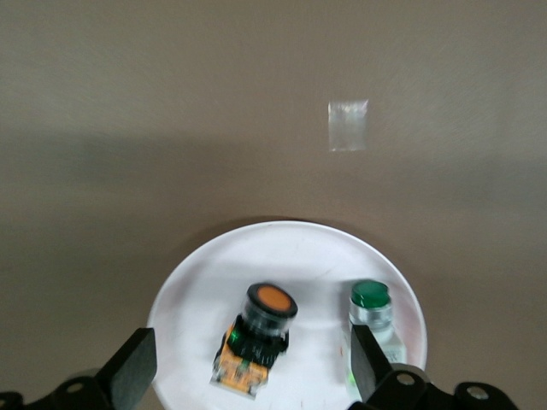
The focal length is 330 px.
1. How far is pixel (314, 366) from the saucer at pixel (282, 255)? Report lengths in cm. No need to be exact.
9 centimeters
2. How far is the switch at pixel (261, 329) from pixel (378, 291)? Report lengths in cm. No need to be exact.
8 centimeters
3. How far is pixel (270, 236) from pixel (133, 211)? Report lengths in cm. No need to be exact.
9 centimeters
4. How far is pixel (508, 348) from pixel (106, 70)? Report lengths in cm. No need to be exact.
32 centimeters
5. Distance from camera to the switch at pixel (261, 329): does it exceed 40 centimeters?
No
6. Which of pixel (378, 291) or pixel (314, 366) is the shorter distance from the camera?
Pixel (378, 291)
